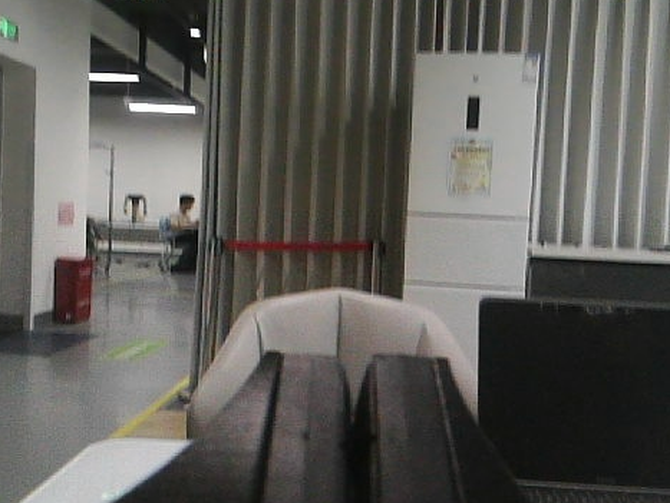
the point at (584, 351) or the point at (319, 371) farther away: the point at (584, 351)
depth difference (the point at (343, 377) farther than the point at (243, 477)): 2.6 cm
nearer of the point at (650, 317) and the point at (343, 447): the point at (343, 447)
the point at (365, 328) depth value: 121.6 cm
distance the point at (343, 377) to the point at (365, 328): 111.6 cm
